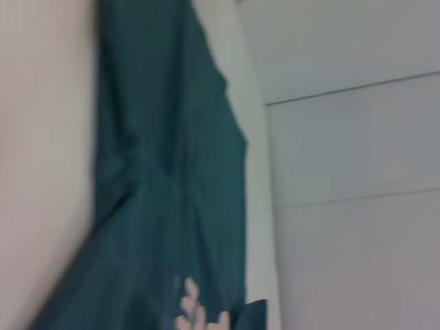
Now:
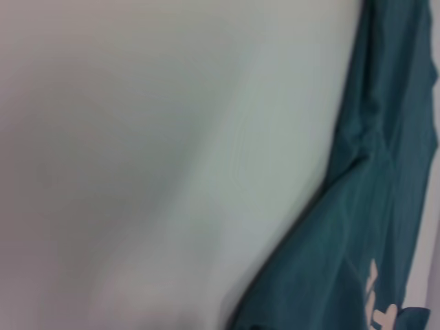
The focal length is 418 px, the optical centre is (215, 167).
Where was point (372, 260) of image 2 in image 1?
[188, 279]
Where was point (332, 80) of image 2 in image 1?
[70, 124]
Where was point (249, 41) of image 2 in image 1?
out of view
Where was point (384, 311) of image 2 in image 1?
[217, 321]
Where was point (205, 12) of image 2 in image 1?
out of view
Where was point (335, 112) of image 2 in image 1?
[86, 155]
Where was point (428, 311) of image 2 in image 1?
[266, 301]
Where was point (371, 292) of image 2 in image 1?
[198, 308]
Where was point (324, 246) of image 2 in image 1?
[93, 304]
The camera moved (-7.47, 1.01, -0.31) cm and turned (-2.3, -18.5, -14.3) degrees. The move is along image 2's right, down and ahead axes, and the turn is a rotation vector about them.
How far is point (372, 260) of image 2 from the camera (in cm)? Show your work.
Same point in image 1: (188, 279)
Lens distortion: small
Without the rotation = (188, 279) rotated by (2.3, 18.5, 14.3) degrees = (298, 270)
Parallax in x = 298 - 372 = -74 px
Pixels from centre = 298 - 215 = 83 px
Depth = (focal length × move right - pixels from centre × move ahead) / parallax = (418 × (-7.47) - 83 × (-0.31)) / (-74) = (-3122.46 - (-25.73)) / (-74) = -3096.73 / (-74) = 41.8 cm
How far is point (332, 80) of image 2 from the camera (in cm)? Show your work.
Same point in image 1: (70, 124)
Lens distortion: small
Without the rotation = (70, 124) rotated by (2.3, 18.5, 14.3) degrees = (225, 93)
Parallax in x = 225 - 332 = -107 px
Pixels from centre = 225 - 215 = 10 px
Depth = (focal length × move right - pixels from centre × move ahead) / parallax = (418 × (-7.47) - 10 × (-0.31)) / (-107) = (-3122.46 - (-3.1)) / (-107) = -3119.36 / (-107) = 29.2 cm
